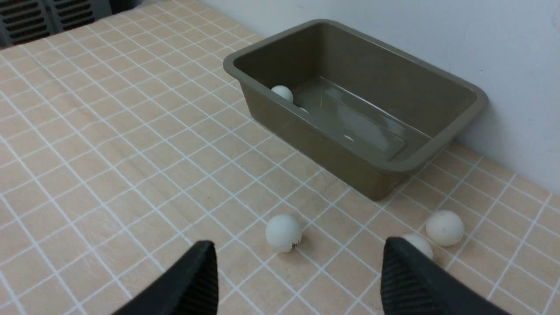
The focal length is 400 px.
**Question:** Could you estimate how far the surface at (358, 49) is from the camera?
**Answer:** Approx. 24.3 in.

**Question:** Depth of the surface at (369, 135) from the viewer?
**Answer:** Approx. 23.0 in.

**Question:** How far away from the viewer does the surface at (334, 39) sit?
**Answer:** Approx. 25.3 in.

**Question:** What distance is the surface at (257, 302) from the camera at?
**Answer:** Approx. 15.6 in.

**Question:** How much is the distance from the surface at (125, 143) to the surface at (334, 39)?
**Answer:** Approx. 14.1 in.

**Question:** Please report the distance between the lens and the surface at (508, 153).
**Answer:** Approx. 21.5 in.

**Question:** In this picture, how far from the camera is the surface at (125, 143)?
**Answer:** Approx. 21.6 in.

